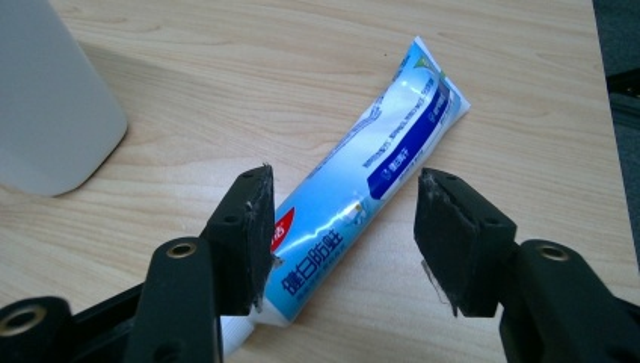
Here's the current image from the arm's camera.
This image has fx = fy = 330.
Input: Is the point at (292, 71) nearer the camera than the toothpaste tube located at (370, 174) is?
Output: no
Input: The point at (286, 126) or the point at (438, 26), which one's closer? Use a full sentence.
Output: Between the point at (438, 26) and the point at (286, 126), the one more in the foreground is the point at (286, 126).
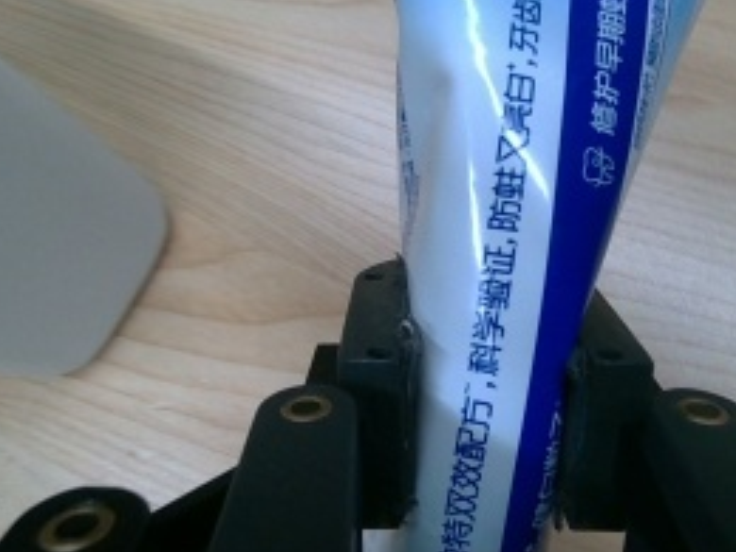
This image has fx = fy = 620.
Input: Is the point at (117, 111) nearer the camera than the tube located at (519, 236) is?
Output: no
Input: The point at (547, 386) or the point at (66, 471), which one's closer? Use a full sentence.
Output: Between the point at (66, 471) and the point at (547, 386), the one more in the foreground is the point at (547, 386).
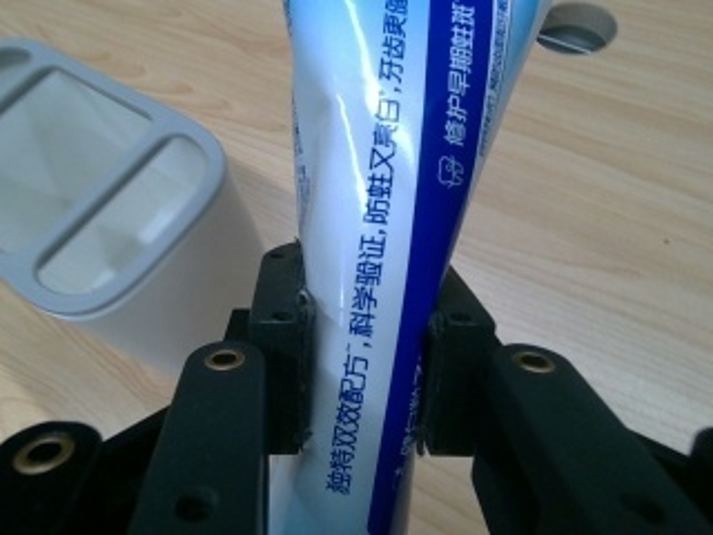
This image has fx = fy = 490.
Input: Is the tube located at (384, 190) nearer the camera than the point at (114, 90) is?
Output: yes
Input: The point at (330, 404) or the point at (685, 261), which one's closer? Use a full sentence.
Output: Between the point at (685, 261) and the point at (330, 404), the one more in the foreground is the point at (330, 404).
